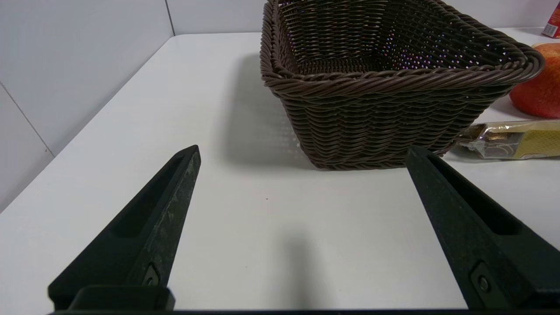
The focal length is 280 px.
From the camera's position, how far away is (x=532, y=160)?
0.280 metres

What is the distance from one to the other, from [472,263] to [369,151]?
18.4 centimetres

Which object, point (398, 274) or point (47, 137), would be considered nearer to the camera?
point (398, 274)

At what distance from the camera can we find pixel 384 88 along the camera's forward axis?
187 millimetres

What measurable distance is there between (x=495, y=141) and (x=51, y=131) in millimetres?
467

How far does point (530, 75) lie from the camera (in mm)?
191

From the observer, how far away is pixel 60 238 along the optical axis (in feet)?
0.793

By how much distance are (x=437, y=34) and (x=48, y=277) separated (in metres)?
0.429

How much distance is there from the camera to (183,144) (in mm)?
323

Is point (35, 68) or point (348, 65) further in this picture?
point (348, 65)

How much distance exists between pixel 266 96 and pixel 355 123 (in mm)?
188

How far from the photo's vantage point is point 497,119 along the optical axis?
33.3cm

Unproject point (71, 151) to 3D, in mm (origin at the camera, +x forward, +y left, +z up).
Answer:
(321, 237, 4)

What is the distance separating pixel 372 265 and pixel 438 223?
5.18 inches

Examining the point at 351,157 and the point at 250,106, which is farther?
the point at 250,106

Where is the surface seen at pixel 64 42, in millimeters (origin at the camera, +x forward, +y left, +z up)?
(327, 249, 132)

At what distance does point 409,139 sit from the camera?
24.4cm

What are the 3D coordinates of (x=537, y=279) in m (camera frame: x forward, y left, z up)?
(0.062, -0.057, -0.027)

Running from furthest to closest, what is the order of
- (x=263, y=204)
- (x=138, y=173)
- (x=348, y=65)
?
(x=348, y=65)
(x=138, y=173)
(x=263, y=204)

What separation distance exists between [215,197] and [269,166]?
0.203 feet

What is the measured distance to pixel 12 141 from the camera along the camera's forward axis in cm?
27.6

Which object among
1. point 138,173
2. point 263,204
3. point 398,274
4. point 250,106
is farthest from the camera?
point 250,106

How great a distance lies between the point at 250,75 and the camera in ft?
1.425
